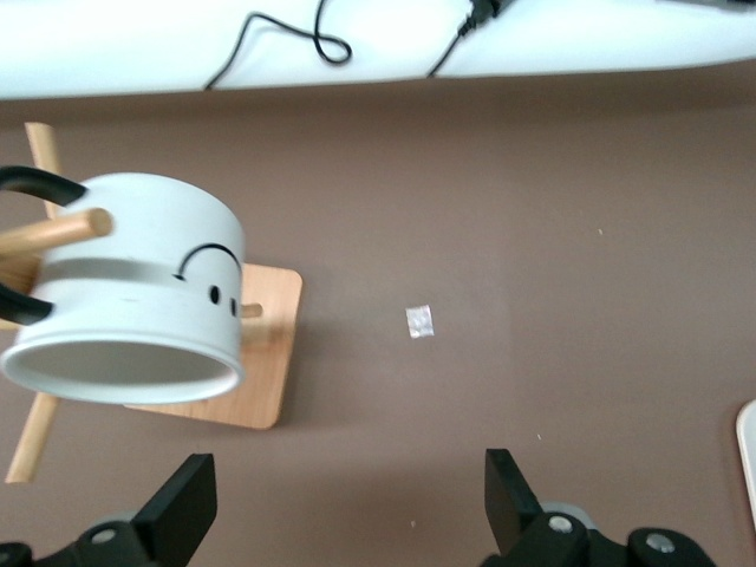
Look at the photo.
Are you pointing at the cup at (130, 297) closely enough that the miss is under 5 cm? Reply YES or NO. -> NO
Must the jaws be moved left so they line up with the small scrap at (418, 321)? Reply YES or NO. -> NO
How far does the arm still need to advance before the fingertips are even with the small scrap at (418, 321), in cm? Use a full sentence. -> Depth-wise, along the approach, the small scrap at (418, 321) lies in front of the fingers by 30.5 cm.
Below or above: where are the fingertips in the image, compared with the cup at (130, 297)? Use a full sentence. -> In the image, the fingertips are below the cup at (130, 297).
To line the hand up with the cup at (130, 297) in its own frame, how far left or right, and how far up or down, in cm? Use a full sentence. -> To center the cup at (130, 297) on the tool axis, the gripper moves 8.8 cm to the left and 5.8 cm up.
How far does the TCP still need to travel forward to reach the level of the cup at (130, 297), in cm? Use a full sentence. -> Counting only the direction the gripper points, the cup at (130, 297) is ahead of the jaw tips by 1.8 cm.
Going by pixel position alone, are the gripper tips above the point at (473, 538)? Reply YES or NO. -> YES.
